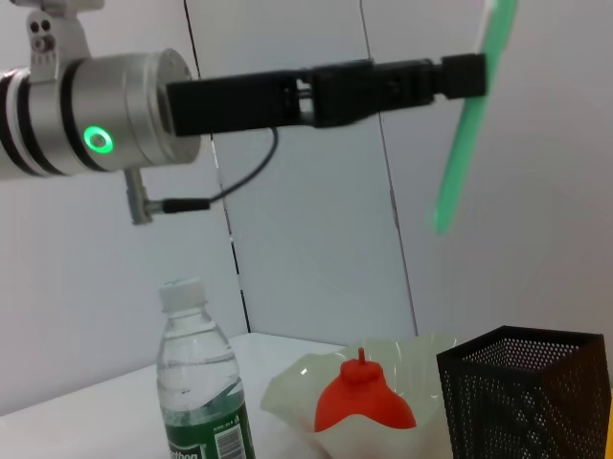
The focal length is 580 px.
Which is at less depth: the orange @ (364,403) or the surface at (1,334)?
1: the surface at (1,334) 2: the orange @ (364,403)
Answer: 2
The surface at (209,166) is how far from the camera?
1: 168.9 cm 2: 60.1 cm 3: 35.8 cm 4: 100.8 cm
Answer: 4
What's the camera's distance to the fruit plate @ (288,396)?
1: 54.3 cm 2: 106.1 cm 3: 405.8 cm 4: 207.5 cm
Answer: 1
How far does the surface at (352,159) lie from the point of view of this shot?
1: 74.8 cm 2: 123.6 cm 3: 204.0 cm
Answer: 1
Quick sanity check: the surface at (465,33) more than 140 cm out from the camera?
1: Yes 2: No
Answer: 2
